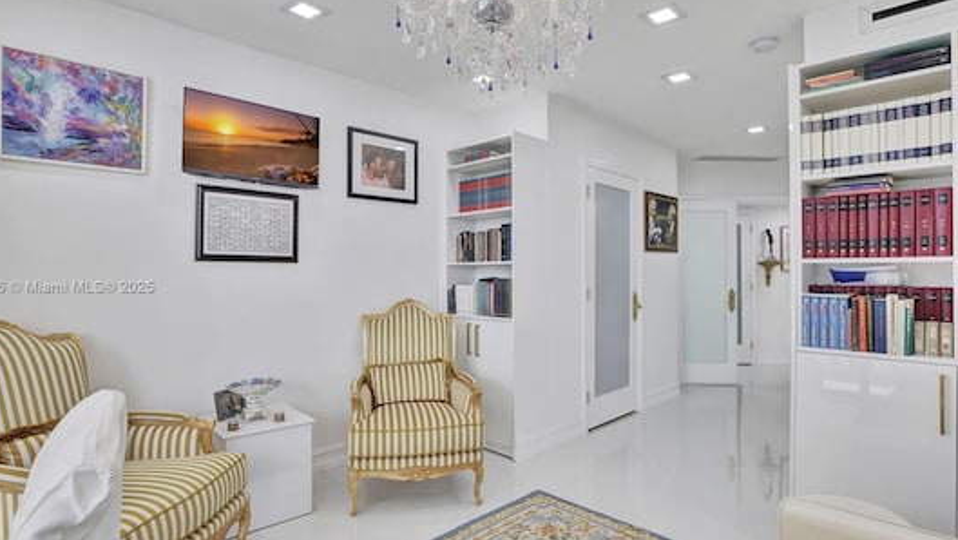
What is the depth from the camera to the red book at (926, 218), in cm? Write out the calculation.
Edges: (925, 189), (925, 256)
Real size across the line of sight ≈ 29.1 cm
Size in the image = 256 − 189 = 67 px
Focal length ≈ 520 px
Depth = focal length × real size / size in the image = 520 × 29.1 / 67 = 225.9 cm
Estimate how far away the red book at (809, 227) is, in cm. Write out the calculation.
Edges: (809, 196), (809, 257)
Real size across the line of sight ≈ 29.9 cm
Size in the image = 257 − 196 = 61 px
Depth = focal length × real size / size in the image = 520 × 29.9 / 61 = 254.9 cm
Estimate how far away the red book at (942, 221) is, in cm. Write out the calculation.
Edges: (943, 187), (943, 255)
Real size across the line of sight ≈ 29.2 cm
Size in the image = 255 − 187 = 68 px
Depth = focal length × real size / size in the image = 520 × 29.2 / 68 = 223.3 cm
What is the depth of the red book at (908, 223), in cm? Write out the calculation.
Edges: (907, 190), (907, 256)
Real size across the line of sight ≈ 29.1 cm
Size in the image = 256 − 190 = 66 px
Depth = focal length × real size / size in the image = 520 × 29.1 / 66 = 229.3 cm
